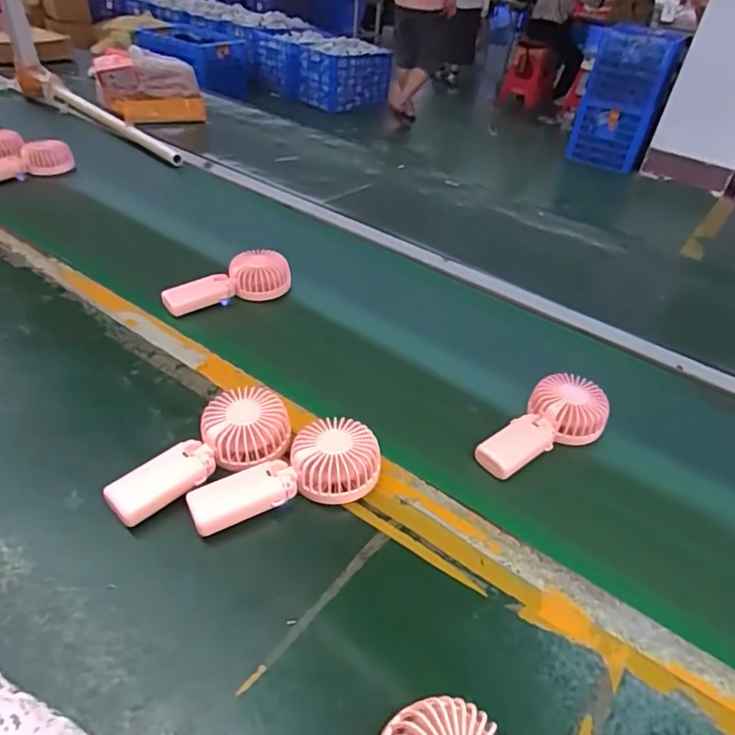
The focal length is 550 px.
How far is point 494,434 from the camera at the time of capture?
600 mm

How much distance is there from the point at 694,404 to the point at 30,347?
0.842 m

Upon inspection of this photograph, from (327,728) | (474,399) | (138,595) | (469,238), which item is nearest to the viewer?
(327,728)

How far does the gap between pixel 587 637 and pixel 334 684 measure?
0.213m

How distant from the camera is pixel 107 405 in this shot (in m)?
0.606

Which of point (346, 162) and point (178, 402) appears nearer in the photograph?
point (178, 402)

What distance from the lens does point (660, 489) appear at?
1.971 ft

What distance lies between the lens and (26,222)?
952mm

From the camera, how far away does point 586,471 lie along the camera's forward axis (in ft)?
1.965

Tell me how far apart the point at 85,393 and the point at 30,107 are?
105.5 cm

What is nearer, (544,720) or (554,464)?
(544,720)

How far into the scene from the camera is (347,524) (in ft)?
1.695

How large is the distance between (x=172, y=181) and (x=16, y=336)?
55.2 cm

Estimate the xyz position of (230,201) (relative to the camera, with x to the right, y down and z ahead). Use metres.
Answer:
(-0.257, -0.315, 1.054)

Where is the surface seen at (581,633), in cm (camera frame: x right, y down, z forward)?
(17.9, 22.2, 44.7)

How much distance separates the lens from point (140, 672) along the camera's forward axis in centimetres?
39.7

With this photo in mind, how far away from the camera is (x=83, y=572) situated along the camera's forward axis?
0.452m

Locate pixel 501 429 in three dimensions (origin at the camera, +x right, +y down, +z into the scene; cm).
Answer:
(15.0, 6.9, 60.4)

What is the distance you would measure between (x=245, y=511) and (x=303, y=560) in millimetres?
69

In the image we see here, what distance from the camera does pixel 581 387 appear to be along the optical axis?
2.101ft

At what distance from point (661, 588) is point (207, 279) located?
659 millimetres

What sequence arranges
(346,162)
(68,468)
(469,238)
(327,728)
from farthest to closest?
1. (346,162)
2. (469,238)
3. (68,468)
4. (327,728)

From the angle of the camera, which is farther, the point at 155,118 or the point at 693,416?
the point at 155,118
